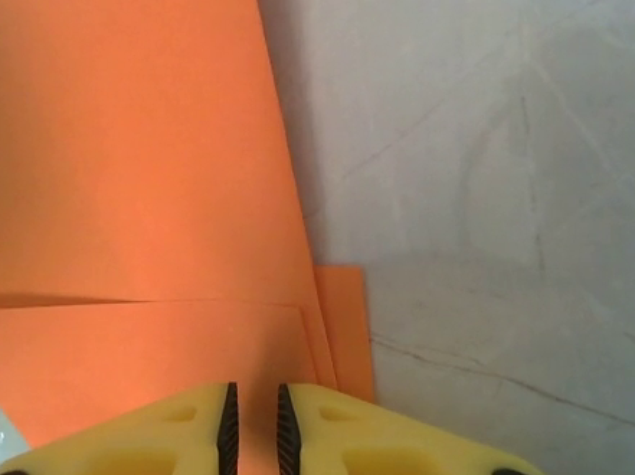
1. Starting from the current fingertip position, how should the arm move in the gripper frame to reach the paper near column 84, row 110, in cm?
Left 3.3 cm; up 4.0 cm; forward 3.7 cm
